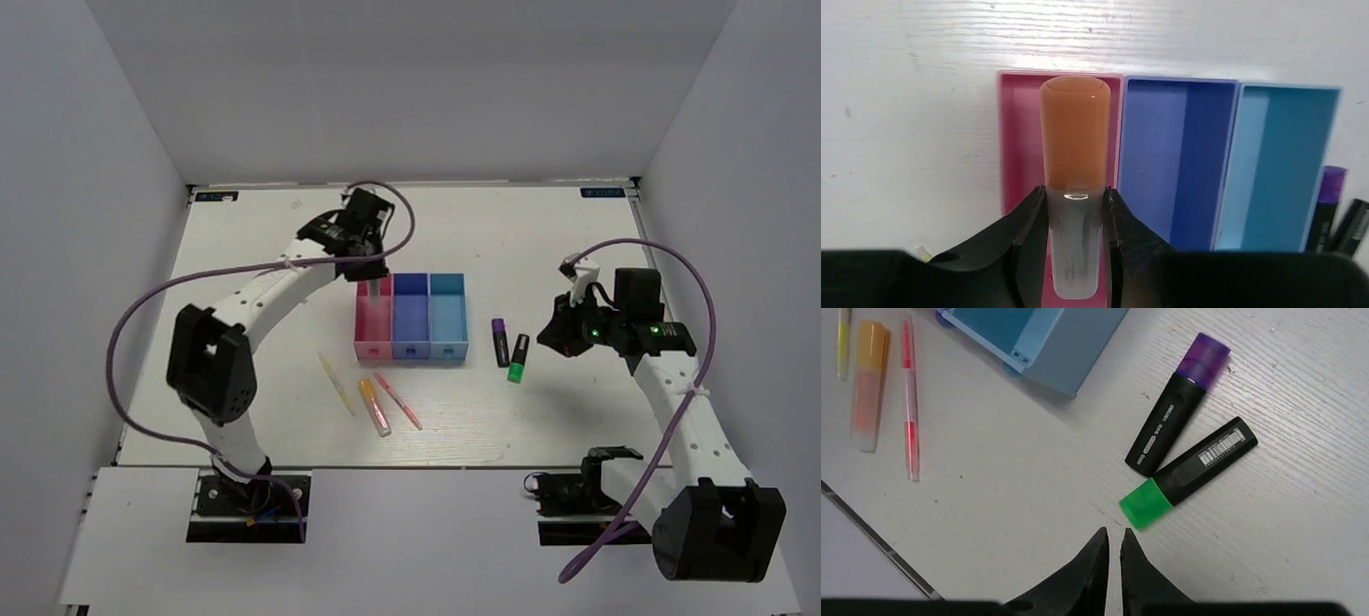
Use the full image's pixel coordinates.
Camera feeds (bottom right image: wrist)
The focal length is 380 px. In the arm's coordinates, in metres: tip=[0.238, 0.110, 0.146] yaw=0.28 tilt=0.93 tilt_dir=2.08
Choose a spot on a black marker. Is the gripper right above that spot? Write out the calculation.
Black marker: at (1194, 471)
Going straight down, the gripper lands at: (1175, 519)
Offset right in the picture ~ 0.015 m
Offset up in the picture ~ 0.033 m
Picture right, in the arm's axes = (cos(yaw), sin(yaw)) = (cos(0.28), sin(0.28)) = (0.961, 0.276)
Picture up, in the arm's axes = (-sin(yaw), cos(yaw)) = (-0.276, 0.961)
Move = offset right * picture right + offset up * picture up = 0.015 * (0.961, 0.276) + 0.033 * (-0.276, 0.961) = (0.005, 0.036) m
New position = tip + move = (0.238, 0.110) + (0.005, 0.036) = (0.243, 0.146) m
Distance to move = sqrt(0.005**2 + 0.036**2) = 0.036 m
Lined up (within 0.02 m)? 0.036 >= 0.02, so no
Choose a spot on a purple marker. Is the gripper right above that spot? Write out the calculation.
Purple marker: at (1174, 421)
Going straight down, the gripper lands at: (1175, 519)
Offset right in the picture ~ 0.002 m
Offset up in the picture ~ 0.068 m
Picture right, in the arm's axes = (cos(yaw), sin(yaw)) = (cos(0.28), sin(0.28)) = (0.961, 0.276)
Picture up, in the arm's axes = (-sin(yaw), cos(yaw)) = (-0.276, 0.961)
Move = offset right * picture right + offset up * picture up = 0.002 * (0.961, 0.276) + 0.068 * (-0.276, 0.961) = (-0.017, 0.066) m
New position = tip + move = (0.238, 0.110) + (-0.017, 0.066) = (0.221, 0.176) m
Distance to move = sqrt((-0.017)**2 + 0.066**2) = 0.068 m
Lined up (within 0.02 m)? 0.068 >= 0.02, so no
